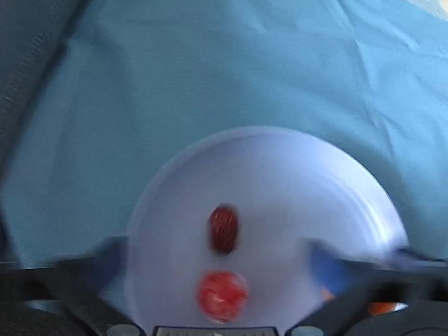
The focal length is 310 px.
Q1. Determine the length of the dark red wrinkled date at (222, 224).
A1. 3.2 cm

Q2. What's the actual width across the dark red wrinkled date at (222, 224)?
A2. 1.9 cm

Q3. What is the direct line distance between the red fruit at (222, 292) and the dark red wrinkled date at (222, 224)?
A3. 4.5 cm

